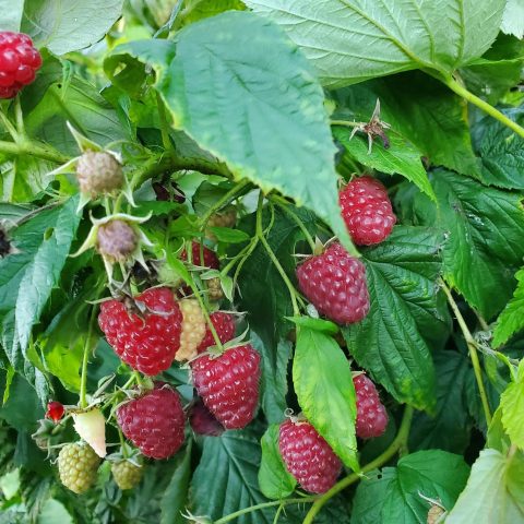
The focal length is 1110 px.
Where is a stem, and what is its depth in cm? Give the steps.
Location: (472, 352)
Opposite edges: (442, 281), (490, 423)
Size in pixels = sqrt((490 - 442)^2 + (423 - 281)^2) = 150 px
Real size: about 4.4 cm
Depth = focal length * real size / size in pixels = 1110 * 4.4 / 150 = 32.6 cm
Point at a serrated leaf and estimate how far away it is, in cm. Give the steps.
Location: (249, 105)
Opposite edges: (179, 37), (354, 249)
Size in pixels = sqrt((354 - 179)^2 + (249 - 37)^2) = 275 px
Real size: about 6.0 cm
Depth = focal length * real size / size in pixels = 1110 * 6.0 / 275 = 24.2 cm
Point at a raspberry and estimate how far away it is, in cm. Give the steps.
Location: (144, 330)
Opposite edges: (100, 308), (178, 347)
Size in pixels = sqrt((178 - 100)^2 + (347 - 308)^2) = 87 px
Real size: about 2.1 cm
Depth = focal length * real size / size in pixels = 1110 * 2.1 / 87 = 26.8 cm
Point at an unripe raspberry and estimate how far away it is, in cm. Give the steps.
Location: (78, 466)
Opposite edges: (75, 443), (80, 492)
Size in pixels = sqrt((80 - 75)^2 + (492 - 443)^2) = 49 px
Real size: about 1.5 cm
Depth = focal length * real size / size in pixels = 1110 * 1.5 / 49 = 34.0 cm
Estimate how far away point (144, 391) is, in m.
0.29
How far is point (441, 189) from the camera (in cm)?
33.9
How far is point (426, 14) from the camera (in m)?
0.31
